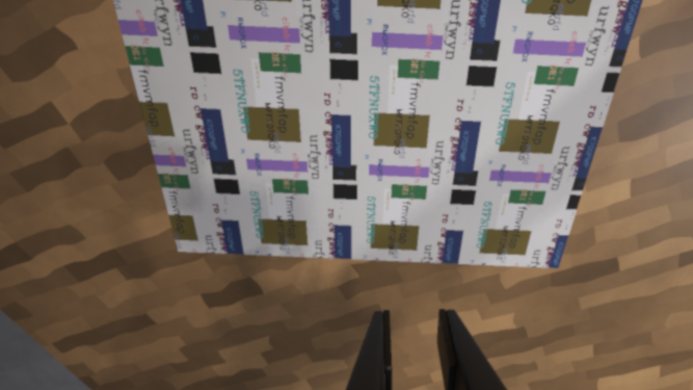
Lining up with the sheet of paper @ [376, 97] — what's the left/right and up/down move for the gripper?
[A] 1.2 centimeters left; 3.6 centimeters down [B] 1.2 centimeters left; 3.6 centimeters up
B
Lining up with pixel [182, 373] — what's the left/right and up/down move for the gripper?
[A] 20.1 centimeters left; 22.8 centimeters down [B] 20.1 centimeters right; 22.8 centimeters down [C] 20.1 centimeters right; 22.8 centimeters up [D] 20.1 centimeters left; 22.8 centimeters up
A
Fingertips to pixel [651, 297], what's the distance?
[A] 60.6 centimeters [B] 28.8 centimeters
B
How far away along the pointing direction is the sheet of paper from the gripper fingertips?
[A] 15.7 centimeters [B] 32.3 centimeters
A
How much more forward travel do the fingers need to be level with pixel [182, 373]?
[A] 16.5 centimeters [B] 11.2 centimeters
A
Relative to my fingertips, how far to the side is pixel [148, 170]?
[A] 17.1 centimeters left [B] 17.1 centimeters right
A
